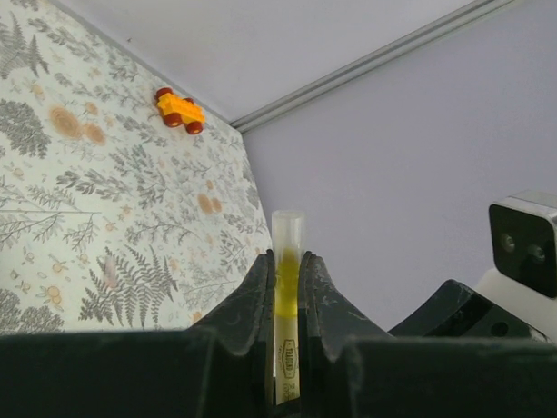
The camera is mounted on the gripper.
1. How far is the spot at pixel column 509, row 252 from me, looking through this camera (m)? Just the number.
0.190
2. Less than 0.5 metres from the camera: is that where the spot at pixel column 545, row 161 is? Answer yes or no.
no
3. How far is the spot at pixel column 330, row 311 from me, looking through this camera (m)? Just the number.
0.087
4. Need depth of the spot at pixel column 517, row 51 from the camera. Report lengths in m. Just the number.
0.766
